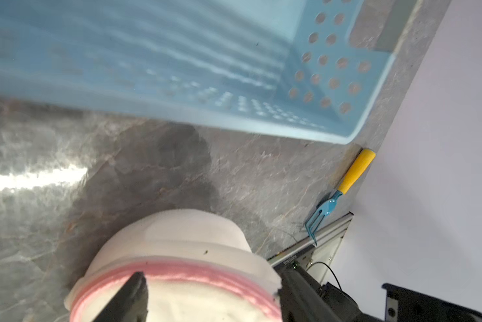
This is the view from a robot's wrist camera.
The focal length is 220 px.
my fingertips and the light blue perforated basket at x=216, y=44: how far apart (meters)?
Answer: 0.144
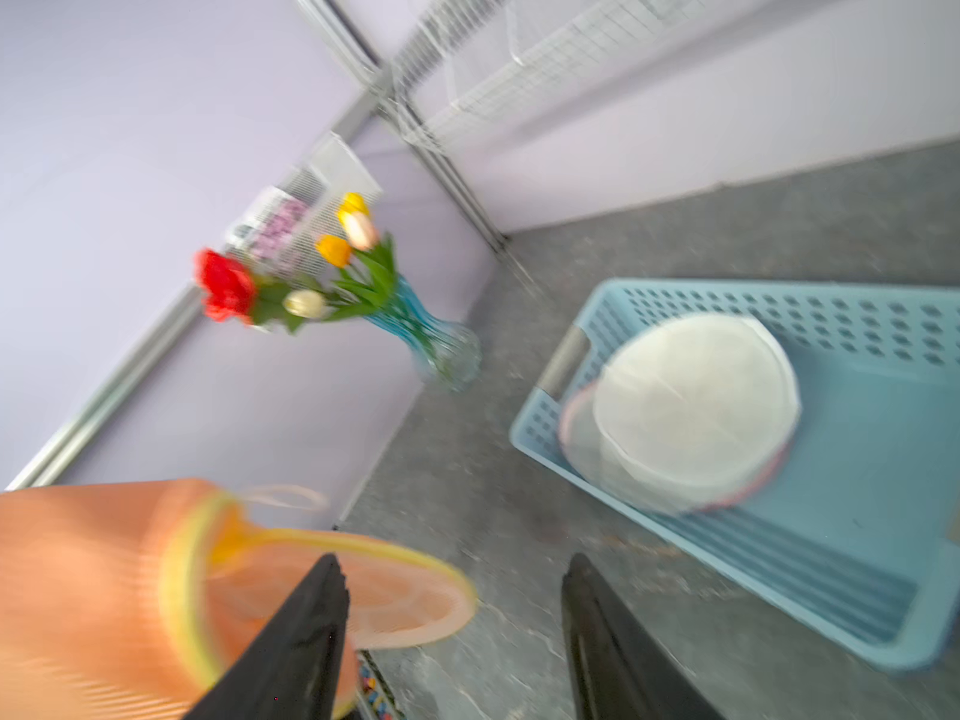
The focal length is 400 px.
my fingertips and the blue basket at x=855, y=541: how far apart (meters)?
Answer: 0.334
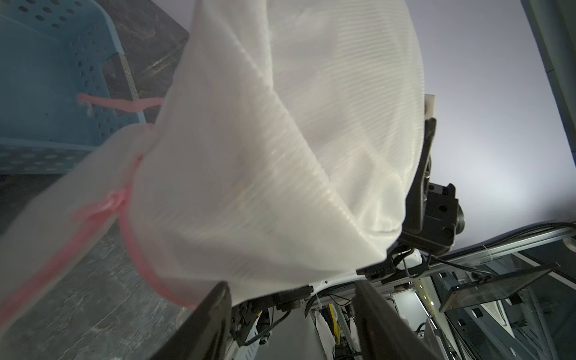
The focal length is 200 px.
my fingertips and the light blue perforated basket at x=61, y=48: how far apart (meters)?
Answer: 0.437
